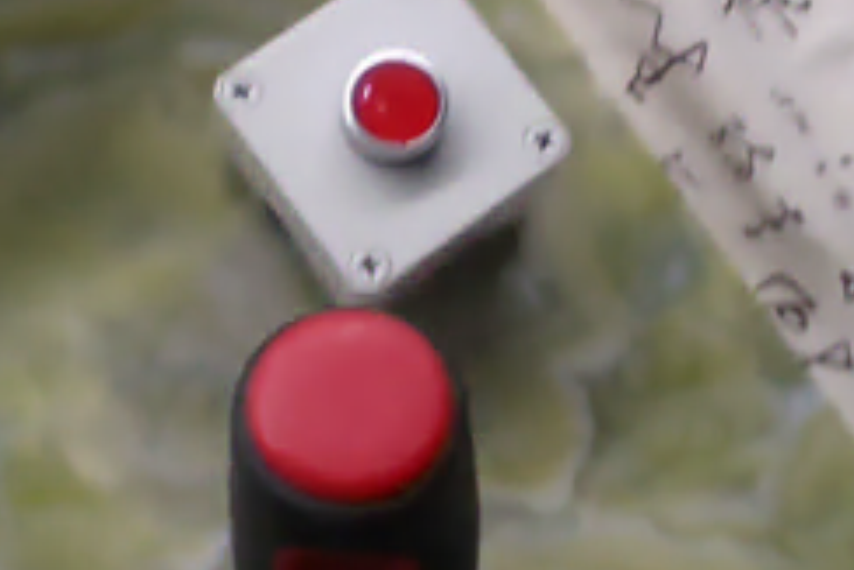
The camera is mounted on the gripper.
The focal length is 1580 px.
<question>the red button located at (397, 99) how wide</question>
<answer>0.025 m</answer>
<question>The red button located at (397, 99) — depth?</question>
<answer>0.421 m</answer>
